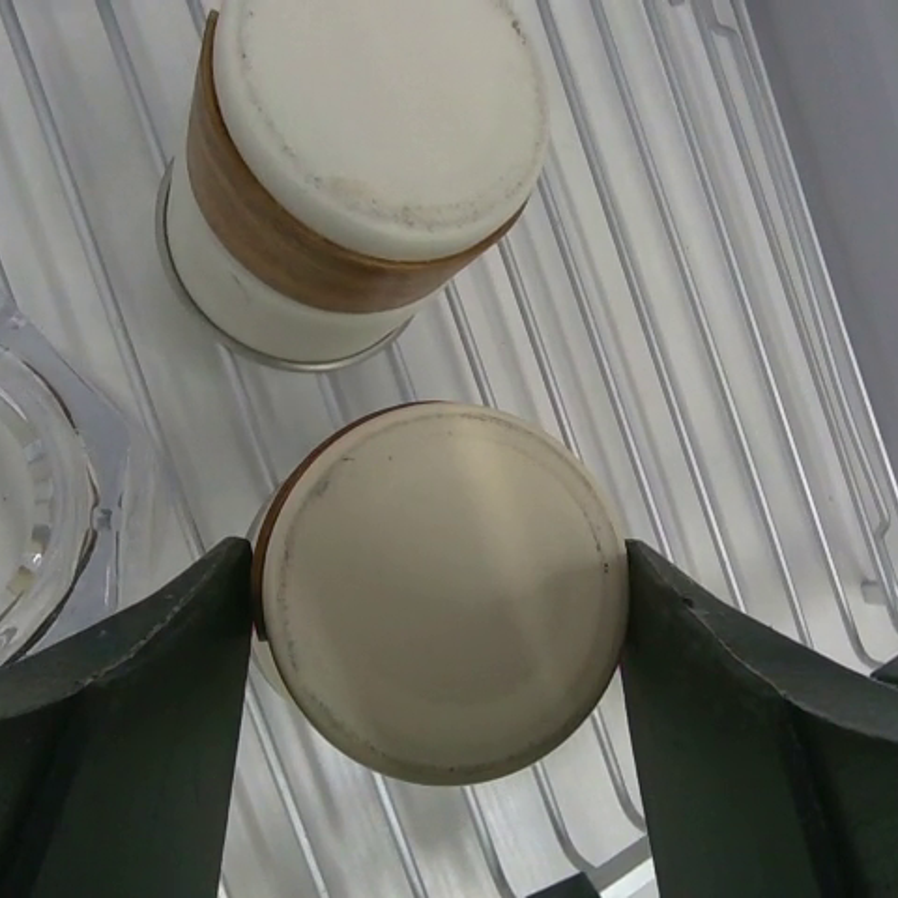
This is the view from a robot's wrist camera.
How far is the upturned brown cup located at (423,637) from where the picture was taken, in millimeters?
119 millimeters
